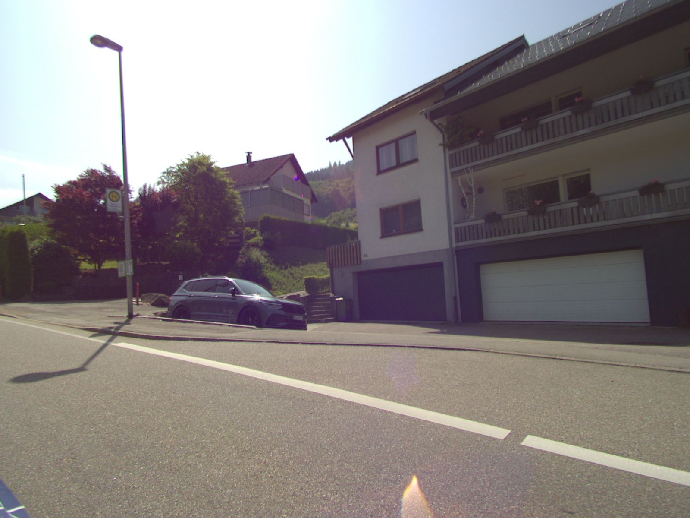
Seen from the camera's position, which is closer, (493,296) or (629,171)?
(629,171)

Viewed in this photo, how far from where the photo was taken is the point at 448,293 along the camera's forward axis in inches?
643

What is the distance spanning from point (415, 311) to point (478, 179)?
564cm

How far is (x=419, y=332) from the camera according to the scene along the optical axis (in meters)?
13.8

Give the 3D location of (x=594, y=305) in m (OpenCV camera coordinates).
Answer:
(7.34, 1.33, 13.12)

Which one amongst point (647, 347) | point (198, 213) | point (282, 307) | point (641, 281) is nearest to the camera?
point (647, 347)

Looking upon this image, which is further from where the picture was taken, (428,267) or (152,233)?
(152,233)

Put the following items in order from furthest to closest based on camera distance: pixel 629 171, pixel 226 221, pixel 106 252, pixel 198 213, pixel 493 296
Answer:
pixel 198 213 → pixel 226 221 → pixel 106 252 → pixel 493 296 → pixel 629 171

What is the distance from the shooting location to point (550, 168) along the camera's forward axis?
15231 millimetres

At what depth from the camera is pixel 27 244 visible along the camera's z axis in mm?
20972

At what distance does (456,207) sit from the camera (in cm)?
1639

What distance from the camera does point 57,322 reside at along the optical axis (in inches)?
469

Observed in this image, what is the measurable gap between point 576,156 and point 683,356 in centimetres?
897

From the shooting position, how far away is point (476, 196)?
16.9 metres

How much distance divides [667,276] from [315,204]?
4085cm

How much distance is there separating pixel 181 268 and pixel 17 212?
195ft

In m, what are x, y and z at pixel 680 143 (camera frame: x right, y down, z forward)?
(9.43, -3.15, 12.65)

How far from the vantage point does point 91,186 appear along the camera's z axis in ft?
79.3

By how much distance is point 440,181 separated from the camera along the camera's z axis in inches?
656

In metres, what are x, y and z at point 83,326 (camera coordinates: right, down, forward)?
(-6.72, 1.68, 10.71)

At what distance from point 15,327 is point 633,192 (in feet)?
58.2

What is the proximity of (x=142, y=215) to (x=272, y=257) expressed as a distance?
9015mm

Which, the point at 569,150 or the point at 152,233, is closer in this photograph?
the point at 569,150
